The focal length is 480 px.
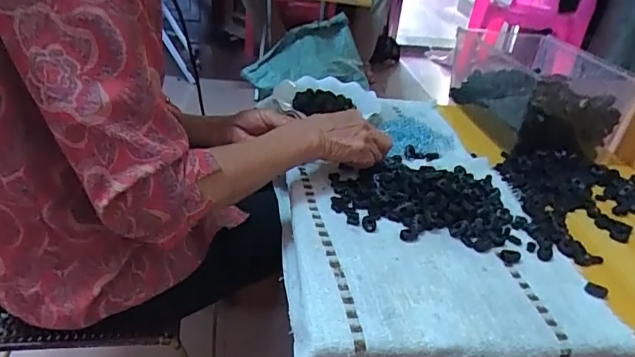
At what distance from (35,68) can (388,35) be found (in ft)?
6.654

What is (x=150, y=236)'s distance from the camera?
1.604ft

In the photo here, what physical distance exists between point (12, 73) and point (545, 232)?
599 millimetres

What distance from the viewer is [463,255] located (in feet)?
1.811

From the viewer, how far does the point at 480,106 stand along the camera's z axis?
89.5 cm

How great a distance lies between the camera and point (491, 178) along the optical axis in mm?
685

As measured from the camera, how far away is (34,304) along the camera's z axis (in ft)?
1.772

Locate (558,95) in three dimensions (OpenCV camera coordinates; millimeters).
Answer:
(382, -132, 770)

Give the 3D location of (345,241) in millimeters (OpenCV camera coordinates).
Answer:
(32, 71, 553)

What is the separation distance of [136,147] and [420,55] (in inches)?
81.76

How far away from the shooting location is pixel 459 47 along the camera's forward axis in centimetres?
213.2

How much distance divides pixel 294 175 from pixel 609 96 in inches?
21.06

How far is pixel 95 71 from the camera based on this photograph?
41.6 centimetres

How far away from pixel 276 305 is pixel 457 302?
0.620 metres

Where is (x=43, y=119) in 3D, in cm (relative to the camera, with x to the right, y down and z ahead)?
(-24.8, -5.3, 43.9)

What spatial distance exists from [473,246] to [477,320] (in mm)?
116

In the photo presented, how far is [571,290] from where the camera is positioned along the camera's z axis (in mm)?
523

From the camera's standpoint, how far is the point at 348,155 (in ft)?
2.018

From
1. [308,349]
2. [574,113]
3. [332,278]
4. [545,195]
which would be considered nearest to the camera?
[308,349]

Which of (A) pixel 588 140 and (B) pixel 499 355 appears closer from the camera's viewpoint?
(B) pixel 499 355

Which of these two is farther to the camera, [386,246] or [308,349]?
[386,246]

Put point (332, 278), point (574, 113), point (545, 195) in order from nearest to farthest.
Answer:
point (332, 278), point (545, 195), point (574, 113)

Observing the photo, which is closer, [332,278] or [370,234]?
[332,278]
